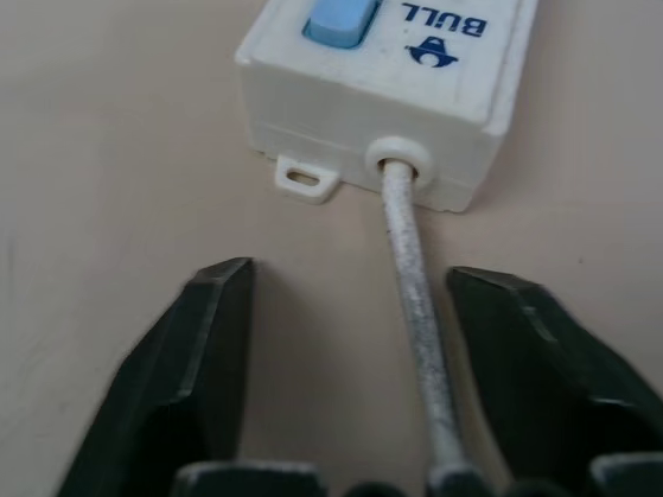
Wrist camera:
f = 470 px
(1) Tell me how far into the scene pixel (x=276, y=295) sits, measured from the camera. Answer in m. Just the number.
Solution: 0.112
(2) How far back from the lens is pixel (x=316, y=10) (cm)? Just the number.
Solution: 10.3
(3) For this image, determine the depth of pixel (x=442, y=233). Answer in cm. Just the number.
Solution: 11.9
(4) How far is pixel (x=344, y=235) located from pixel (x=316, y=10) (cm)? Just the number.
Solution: 5.4
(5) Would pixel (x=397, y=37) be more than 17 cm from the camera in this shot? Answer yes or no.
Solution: no
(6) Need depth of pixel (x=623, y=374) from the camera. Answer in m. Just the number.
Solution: 0.068
